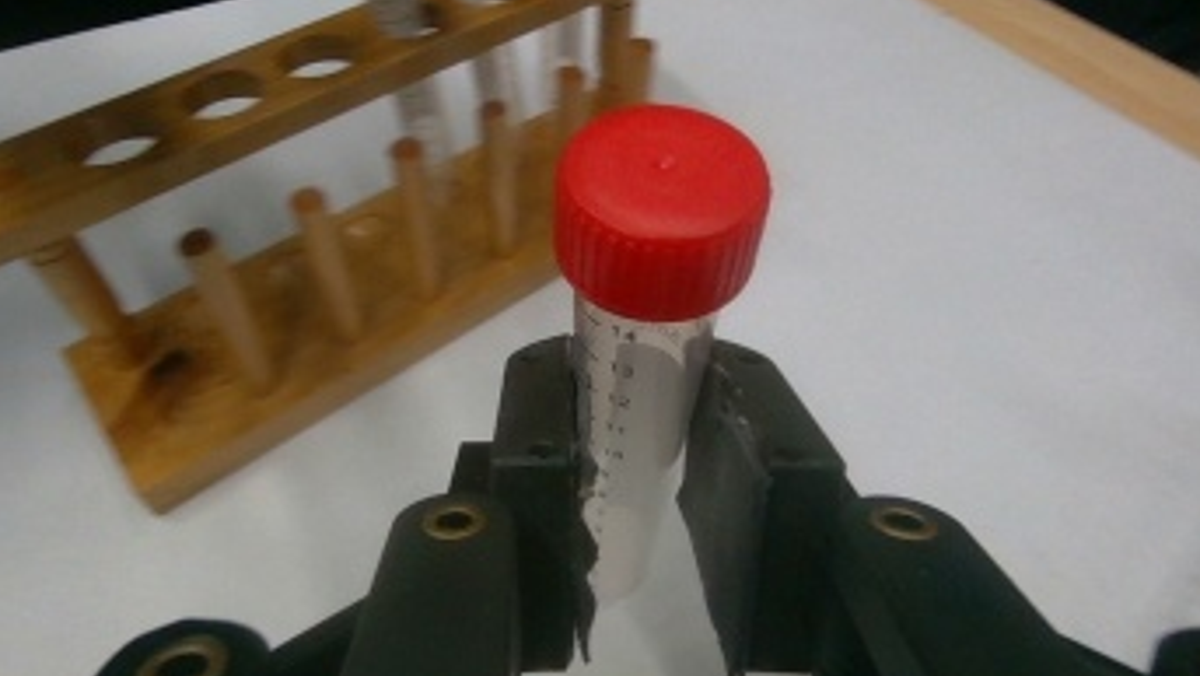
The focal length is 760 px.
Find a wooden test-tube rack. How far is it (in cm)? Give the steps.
Position in the image: (211, 373)
Edges: (287, 32), (412, 359)
Size in the image = √((412 - 287)² + (359 - 32)²) = 350 px
Actual size ≈ 10.4 cm
Distance from the camera = focal length × actual size / size in the image = 760 × 10.4 / 350 = 22.6 cm
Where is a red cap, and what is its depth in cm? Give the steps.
Position in the image: (659, 180)
Edges: (655, 320), (667, 107)
Size in the image = √((667 - 655)² + (320 - 107)²) = 213 px
Actual size ≈ 2.1 cm
Distance from the camera = focal length × actual size / size in the image = 760 × 2.1 / 213 = 7.5 cm
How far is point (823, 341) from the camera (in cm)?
26.1
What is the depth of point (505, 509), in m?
0.073
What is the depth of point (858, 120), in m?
0.339
